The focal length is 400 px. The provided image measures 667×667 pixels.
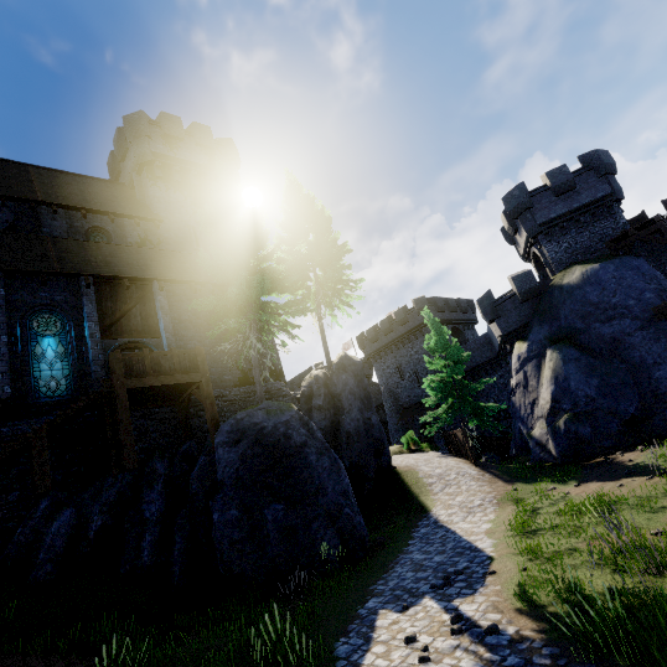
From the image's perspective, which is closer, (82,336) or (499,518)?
(499,518)

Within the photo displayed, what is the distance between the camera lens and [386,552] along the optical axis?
13.9 metres

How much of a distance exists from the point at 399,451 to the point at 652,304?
18529mm

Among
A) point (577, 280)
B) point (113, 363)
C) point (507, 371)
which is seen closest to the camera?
point (113, 363)

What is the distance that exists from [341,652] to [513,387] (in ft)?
71.5

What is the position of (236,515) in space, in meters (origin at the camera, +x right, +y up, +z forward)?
(-3.35, -6.24, 13.45)

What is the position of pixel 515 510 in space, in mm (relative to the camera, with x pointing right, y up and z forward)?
(6137, -5990, 13341)

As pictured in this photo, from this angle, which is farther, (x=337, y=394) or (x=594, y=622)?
(x=337, y=394)

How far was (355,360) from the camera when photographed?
21840mm

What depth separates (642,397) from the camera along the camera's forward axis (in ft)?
62.9

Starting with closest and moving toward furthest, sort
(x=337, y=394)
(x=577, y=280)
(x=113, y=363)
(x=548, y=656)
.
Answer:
(x=548, y=656)
(x=113, y=363)
(x=337, y=394)
(x=577, y=280)

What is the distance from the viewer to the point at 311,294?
24.1 metres

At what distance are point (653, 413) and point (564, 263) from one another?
11767mm

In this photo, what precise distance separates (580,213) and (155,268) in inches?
1052

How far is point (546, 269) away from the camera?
30.7 metres

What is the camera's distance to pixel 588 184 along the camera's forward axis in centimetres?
2678

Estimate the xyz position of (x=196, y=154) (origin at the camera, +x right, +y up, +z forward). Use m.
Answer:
(-9.67, 12.59, 28.16)

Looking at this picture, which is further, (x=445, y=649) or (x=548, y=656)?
(x=445, y=649)

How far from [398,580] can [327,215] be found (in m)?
19.7

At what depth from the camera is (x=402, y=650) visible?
698cm

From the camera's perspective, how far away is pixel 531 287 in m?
26.5

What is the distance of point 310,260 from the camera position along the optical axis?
22.9 m

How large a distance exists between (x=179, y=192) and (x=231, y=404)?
16.0 metres
